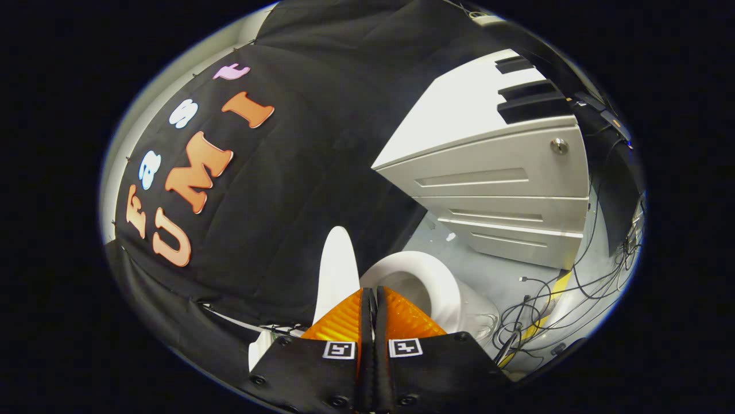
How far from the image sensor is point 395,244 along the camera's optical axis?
1.346 m

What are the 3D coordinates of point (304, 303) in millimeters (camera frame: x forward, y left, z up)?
(1097, 479, -697)

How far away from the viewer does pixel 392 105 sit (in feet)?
3.518

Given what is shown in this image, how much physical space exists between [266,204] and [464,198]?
908 mm

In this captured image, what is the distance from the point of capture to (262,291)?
0.940 metres

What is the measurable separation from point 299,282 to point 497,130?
1.230 m

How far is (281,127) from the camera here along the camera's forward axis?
0.836 meters

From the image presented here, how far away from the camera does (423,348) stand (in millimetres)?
64

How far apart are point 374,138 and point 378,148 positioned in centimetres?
7.7

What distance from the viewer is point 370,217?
3.908 feet

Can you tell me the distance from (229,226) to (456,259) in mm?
1196

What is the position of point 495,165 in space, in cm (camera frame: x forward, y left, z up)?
(21.0, -16.7, 7.6)

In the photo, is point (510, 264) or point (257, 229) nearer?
point (510, 264)

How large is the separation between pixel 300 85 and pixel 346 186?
81.8cm

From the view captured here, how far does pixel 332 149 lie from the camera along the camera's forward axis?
0.992 m

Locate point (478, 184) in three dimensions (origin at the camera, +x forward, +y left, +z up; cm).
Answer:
(28.4, -18.0, 6.0)

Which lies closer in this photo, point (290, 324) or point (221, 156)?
point (221, 156)

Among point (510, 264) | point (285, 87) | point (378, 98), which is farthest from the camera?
point (378, 98)

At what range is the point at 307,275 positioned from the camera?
1063 millimetres

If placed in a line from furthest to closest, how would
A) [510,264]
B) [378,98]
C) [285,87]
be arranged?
[378,98], [285,87], [510,264]

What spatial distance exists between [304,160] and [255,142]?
311 mm

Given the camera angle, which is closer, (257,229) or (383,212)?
(257,229)

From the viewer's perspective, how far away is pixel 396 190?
123.8cm
